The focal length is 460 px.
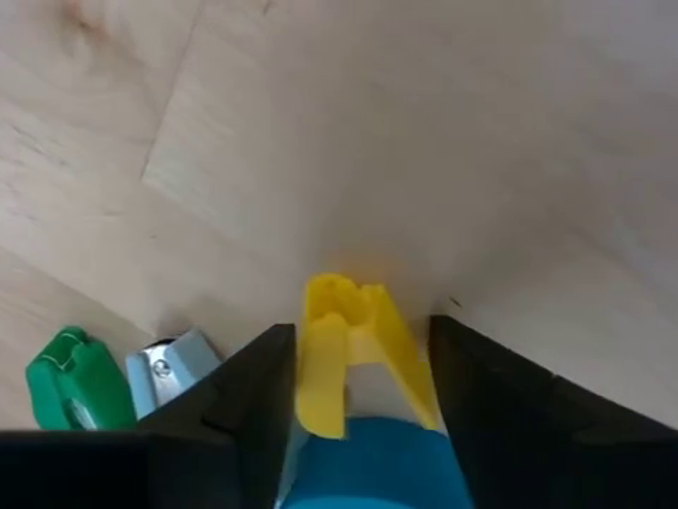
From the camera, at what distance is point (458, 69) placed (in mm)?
67

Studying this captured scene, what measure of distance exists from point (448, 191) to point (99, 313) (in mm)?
88

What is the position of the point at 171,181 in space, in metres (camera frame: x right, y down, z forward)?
(-0.032, -0.014, 0.086)

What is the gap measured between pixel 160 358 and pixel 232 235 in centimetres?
4.0

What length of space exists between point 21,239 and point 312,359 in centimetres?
7.2

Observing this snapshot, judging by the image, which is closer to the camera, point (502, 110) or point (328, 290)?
point (502, 110)

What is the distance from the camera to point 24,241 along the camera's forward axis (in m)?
0.101

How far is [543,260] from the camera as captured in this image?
8.2 cm

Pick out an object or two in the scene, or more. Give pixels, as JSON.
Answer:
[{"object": "green stapler remover", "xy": [78, 382]}]

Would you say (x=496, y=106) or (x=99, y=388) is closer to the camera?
(x=496, y=106)

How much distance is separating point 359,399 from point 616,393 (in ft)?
0.185

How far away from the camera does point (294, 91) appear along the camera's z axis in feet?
0.238

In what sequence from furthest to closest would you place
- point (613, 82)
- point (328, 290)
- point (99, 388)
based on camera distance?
point (99, 388) > point (328, 290) > point (613, 82)

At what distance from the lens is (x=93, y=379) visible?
4.75 inches

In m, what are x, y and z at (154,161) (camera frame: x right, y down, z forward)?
(-0.034, -0.017, 0.084)

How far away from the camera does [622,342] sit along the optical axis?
0.089 meters

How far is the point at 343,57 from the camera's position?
6.9 cm

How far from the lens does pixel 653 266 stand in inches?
3.11
